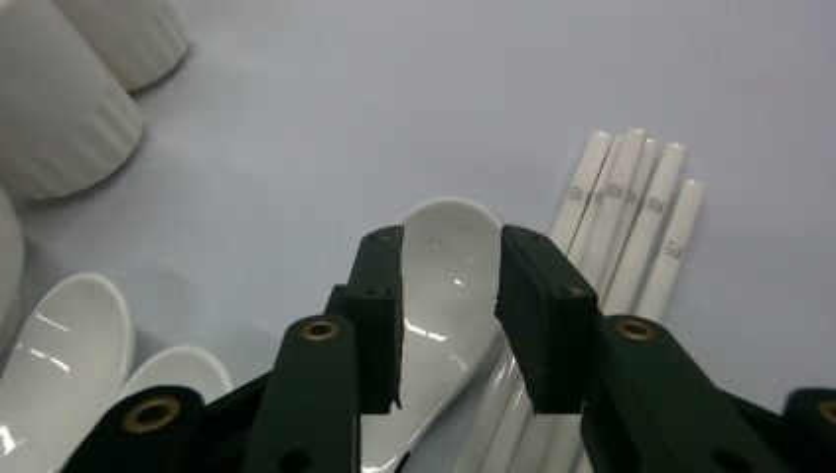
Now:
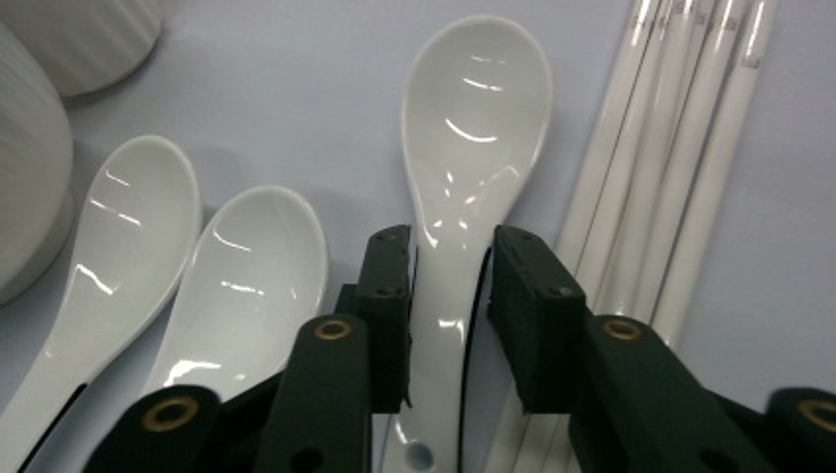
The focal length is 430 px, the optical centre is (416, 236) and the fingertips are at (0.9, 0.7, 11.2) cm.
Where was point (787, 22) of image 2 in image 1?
[714, 205]
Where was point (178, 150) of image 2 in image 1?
[116, 291]
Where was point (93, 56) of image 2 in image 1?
[65, 168]
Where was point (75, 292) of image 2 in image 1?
out of view
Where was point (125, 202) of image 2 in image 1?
[55, 345]
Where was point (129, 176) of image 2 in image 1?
[62, 317]
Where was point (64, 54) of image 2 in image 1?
[36, 167]
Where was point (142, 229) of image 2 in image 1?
[70, 376]
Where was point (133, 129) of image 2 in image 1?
[95, 239]
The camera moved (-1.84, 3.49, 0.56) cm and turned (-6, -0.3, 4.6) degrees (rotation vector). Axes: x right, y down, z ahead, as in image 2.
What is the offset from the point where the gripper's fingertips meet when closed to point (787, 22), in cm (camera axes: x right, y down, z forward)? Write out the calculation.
In image 1: (714, 205)
Lens distortion: small
With the camera's turn undone = (714, 205) rotated by (6, 0.3, -4.6) degrees = (717, 135)
Shift in y = 135 - 22 = 113 px
Pixels from centre = 135 - 236 = -101 px
Depth = (focal length * move down - pixels from centre * move ahead) / shift = (430 * 3.49 - (-101) * 0.56) / 113 = (1500.7 - (-56.56)) / 113 = 1557.26 / 113 = 13.8 cm
Right of the camera = (x - centre x) * depth / focal length = (787 - 416) * 13.8 / 430 = 11.9 cm
Down from the camera = (y - centre y) * depth / focal length = (22 - 236) * 13.8 / 430 = -6.9 cm
From the fingertips = (right, down, depth) - fingertips = (11.9, -6.9, 13.8) - (0.9, 0.7, 11.2) = (11.0, -7.6, 2.6) cm
Between the fingers? no
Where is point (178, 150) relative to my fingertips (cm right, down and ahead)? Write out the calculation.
In image 1: (116, 291)
Lens distortion: small
With the camera's turn undone = (116, 291) rotated by (6, 0.3, -4.6) degrees = (126, 269)
Shift in y = 269 - 150 = 119 px
Pixels from centre = 269 - 236 = 33 px
Depth = (focal length * move down - pixels from centre * move ahead) / shift = (430 * 3.49 - 33 * 0.56) / 119 = (1500.7 - 18.48) / 119 = 1482.22 / 119 = 12.5 cm
Right of the camera = (x - centre x) * depth / focal length = (178 - 416) * 12.5 / 430 = -6.9 cm
Down from the camera = (y - centre y) * depth / focal length = (150 - 236) * 12.5 / 430 = -2.5 cm
From the fingertips = (right, down, depth) - fingertips = (-6.9, -2.5, 12.5) - (0.9, 0.7, 11.2) = (-7.8, -3.2, 1.3) cm
Between the fingers? no
